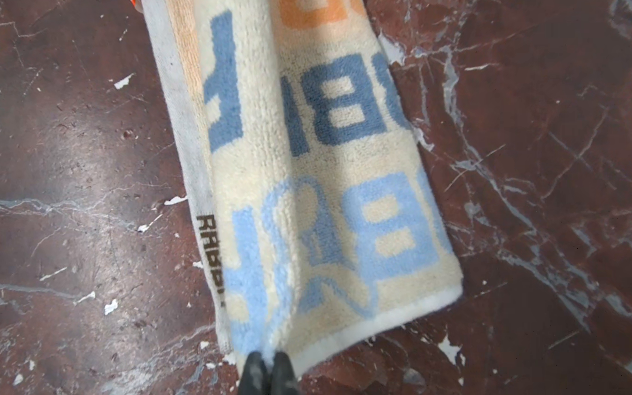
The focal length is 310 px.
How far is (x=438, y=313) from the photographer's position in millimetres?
180

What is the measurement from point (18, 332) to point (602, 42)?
36.3 centimetres

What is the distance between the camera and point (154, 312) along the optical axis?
0.509 ft

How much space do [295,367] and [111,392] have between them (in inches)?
3.89

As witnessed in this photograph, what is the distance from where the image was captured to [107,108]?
6.45 inches

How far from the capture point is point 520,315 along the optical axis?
0.187 metres

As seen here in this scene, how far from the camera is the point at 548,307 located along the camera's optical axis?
0.190 m

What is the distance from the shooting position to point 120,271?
0.155m

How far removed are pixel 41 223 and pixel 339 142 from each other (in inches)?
6.47

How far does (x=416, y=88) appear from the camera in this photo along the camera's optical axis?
195mm

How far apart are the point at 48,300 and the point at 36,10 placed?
0.162m

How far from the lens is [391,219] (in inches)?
6.34

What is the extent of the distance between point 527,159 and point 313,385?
16.5cm

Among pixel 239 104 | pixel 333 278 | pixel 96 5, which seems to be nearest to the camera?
pixel 239 104

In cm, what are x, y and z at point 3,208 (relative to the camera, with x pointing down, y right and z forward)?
(0.6, -17.2, 14.8)

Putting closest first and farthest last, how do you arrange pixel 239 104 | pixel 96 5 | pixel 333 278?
pixel 239 104 → pixel 333 278 → pixel 96 5

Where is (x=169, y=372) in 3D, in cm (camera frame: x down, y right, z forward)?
(8.3, -7.5, 15.3)

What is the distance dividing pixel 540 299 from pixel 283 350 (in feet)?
0.512

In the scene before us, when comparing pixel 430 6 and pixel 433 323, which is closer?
pixel 433 323

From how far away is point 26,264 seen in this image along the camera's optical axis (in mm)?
147

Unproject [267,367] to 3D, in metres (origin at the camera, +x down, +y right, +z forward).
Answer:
(0.043, -0.014, 0.086)

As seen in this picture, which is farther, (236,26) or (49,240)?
(49,240)
